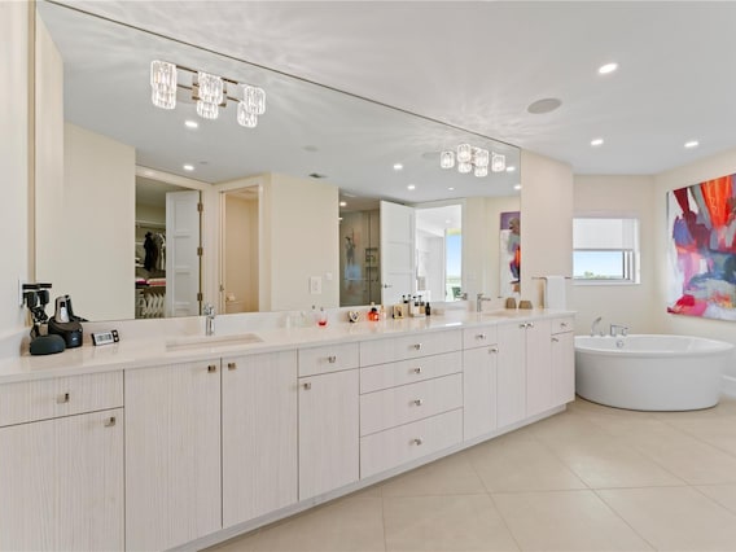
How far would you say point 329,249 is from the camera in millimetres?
2497

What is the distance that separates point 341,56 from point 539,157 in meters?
2.55

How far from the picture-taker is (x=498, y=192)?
342cm

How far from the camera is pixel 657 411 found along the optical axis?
3.13m

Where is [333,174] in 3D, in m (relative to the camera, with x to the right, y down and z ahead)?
(-0.24, -0.73, 2.58)

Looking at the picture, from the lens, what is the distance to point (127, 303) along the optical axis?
1909 millimetres

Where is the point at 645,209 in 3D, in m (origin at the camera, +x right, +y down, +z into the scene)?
(3.63, -0.87, 4.49)

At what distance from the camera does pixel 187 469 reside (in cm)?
155

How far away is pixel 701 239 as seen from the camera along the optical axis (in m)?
3.81

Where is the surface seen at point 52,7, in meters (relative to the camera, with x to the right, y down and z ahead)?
(-1.47, -1.26, 1.73)

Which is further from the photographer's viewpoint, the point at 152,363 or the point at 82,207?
the point at 82,207

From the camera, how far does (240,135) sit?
7.18 feet

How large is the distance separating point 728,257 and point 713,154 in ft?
3.73

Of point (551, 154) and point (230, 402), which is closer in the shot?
point (230, 402)

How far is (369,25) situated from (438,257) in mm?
1818

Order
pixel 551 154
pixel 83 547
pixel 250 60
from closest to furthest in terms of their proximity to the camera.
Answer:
pixel 83 547 < pixel 250 60 < pixel 551 154

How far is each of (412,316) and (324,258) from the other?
89 centimetres

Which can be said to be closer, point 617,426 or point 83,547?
point 83,547

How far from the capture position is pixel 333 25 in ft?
5.97

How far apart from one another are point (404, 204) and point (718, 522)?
8.62ft

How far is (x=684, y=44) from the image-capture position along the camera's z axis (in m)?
1.92

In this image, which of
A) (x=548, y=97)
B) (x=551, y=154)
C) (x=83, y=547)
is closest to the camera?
(x=83, y=547)

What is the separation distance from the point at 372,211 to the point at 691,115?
9.00ft
